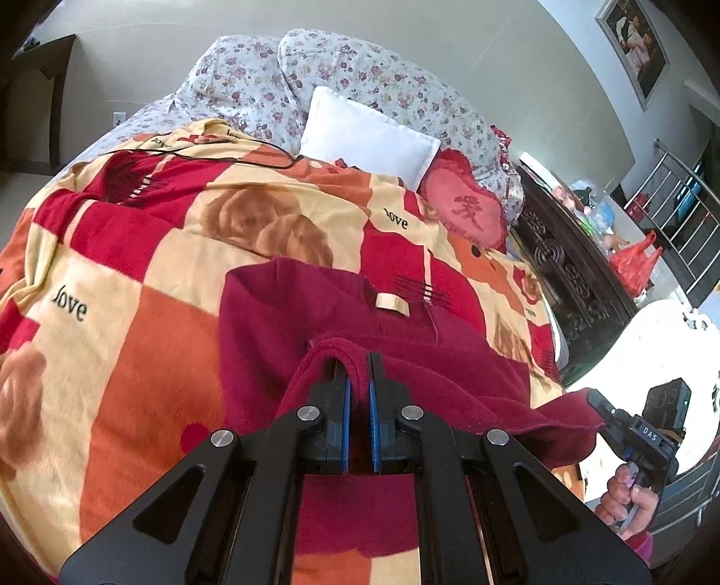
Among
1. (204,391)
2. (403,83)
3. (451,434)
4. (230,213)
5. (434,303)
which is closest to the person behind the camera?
(451,434)

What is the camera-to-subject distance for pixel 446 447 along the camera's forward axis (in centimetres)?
6.5

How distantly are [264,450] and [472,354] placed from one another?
305 millimetres

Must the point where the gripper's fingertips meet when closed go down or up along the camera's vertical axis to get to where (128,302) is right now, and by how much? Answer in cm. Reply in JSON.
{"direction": "up", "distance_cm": 2.8}

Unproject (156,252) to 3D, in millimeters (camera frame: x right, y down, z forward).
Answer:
(-193, -41, 216)

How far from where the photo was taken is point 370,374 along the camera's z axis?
0.341 ft

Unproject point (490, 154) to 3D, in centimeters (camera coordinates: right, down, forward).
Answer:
(52.0, -54.3, 88.5)

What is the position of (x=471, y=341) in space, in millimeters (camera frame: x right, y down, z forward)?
(154, 62, 345)

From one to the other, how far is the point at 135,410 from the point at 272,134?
729 millimetres

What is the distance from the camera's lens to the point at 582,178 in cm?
133.0

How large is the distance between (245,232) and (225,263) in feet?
0.242

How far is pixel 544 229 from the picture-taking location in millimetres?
1093

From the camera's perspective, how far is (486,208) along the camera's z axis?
863 mm

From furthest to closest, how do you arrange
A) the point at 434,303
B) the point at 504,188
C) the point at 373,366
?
the point at 504,188 → the point at 434,303 → the point at 373,366

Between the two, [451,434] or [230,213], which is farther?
[230,213]

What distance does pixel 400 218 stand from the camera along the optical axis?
0.519m

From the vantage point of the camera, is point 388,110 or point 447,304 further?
point 388,110

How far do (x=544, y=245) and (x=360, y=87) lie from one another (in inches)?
41.58

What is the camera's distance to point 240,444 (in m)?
0.069

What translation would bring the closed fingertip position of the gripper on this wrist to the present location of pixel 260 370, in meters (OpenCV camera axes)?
(-0.077, 0.026, 0.079)

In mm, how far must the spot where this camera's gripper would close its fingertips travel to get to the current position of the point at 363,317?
166

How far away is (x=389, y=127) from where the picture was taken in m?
0.694

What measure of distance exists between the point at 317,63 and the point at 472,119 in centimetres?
56.7

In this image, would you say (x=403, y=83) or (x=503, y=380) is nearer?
(x=503, y=380)

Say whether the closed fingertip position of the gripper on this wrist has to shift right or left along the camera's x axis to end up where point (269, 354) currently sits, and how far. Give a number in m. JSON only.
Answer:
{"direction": "left", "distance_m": 0.071}

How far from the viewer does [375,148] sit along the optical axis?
0.680 meters

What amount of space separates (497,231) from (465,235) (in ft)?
0.549
